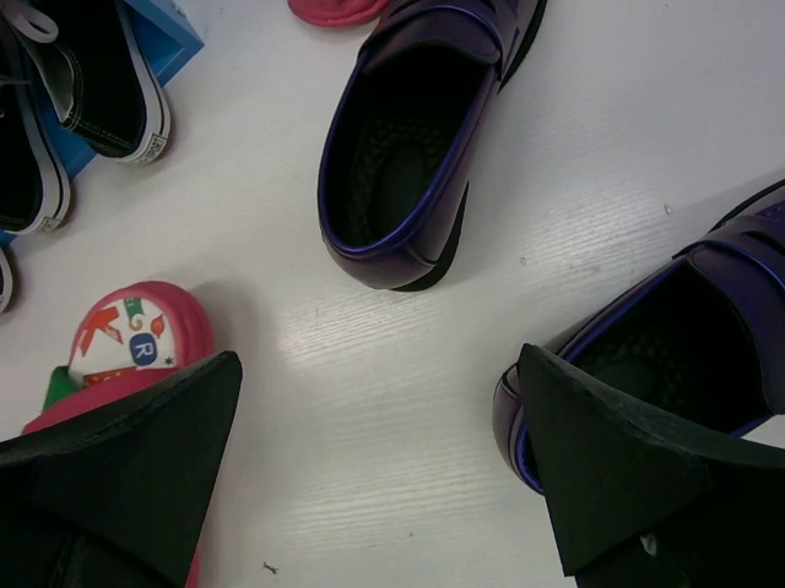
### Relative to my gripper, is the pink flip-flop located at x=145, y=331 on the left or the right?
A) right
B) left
B) left

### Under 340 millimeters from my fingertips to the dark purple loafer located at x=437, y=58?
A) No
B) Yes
B) Yes

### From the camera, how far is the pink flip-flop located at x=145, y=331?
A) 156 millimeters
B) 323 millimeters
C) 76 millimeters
B) 323 millimeters

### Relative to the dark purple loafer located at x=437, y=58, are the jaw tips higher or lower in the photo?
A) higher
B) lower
B) lower

